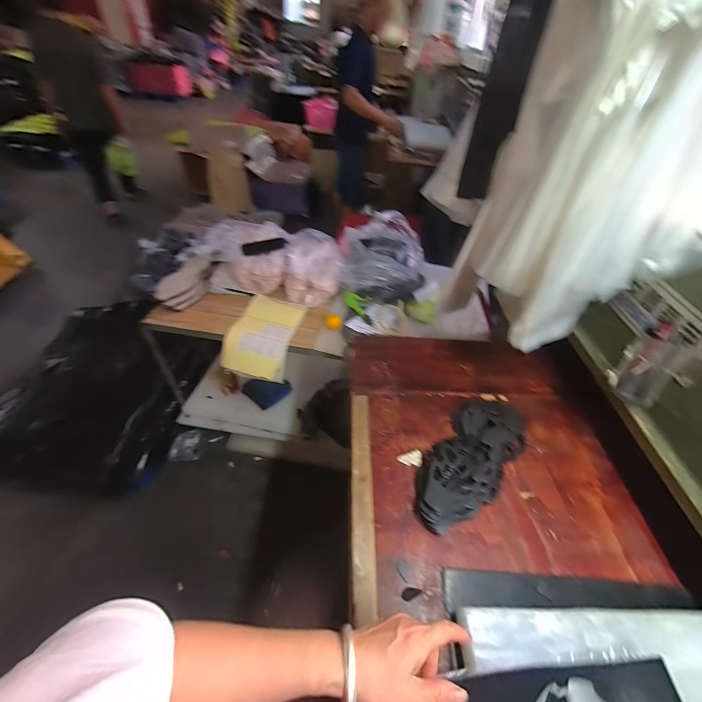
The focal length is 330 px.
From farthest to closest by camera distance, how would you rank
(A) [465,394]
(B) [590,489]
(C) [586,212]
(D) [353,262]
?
(D) [353,262] > (A) [465,394] > (B) [590,489] > (C) [586,212]

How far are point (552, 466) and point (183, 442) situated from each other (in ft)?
4.67

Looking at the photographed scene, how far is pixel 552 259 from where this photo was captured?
0.53m

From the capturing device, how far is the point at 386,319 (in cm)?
115.4

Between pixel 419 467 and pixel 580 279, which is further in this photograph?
pixel 419 467

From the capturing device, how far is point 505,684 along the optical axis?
36.0cm

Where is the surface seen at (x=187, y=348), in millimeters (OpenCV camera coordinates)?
(-720, -12, 1465)

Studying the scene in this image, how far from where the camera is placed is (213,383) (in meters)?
1.43

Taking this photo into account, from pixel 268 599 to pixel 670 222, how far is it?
1.44 metres

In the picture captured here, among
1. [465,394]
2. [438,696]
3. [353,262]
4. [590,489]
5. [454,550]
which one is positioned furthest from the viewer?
[353,262]

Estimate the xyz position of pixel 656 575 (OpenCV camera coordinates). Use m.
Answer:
(0.479, 0.351, 0.523)

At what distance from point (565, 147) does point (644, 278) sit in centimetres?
29.9

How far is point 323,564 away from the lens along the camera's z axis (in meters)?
1.18

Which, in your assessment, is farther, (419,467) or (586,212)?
(419,467)

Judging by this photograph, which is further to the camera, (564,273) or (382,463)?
(382,463)

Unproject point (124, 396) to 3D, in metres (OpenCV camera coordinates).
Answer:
(-0.982, 0.194, 1.452)

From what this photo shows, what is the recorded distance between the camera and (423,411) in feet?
2.36

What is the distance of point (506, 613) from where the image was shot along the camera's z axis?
0.44m

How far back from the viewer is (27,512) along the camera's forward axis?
124.8 centimetres

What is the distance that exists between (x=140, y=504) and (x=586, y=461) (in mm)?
1420

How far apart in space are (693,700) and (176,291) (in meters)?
1.44

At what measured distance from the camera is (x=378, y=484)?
58.6 centimetres

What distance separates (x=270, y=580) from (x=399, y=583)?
88.6 centimetres
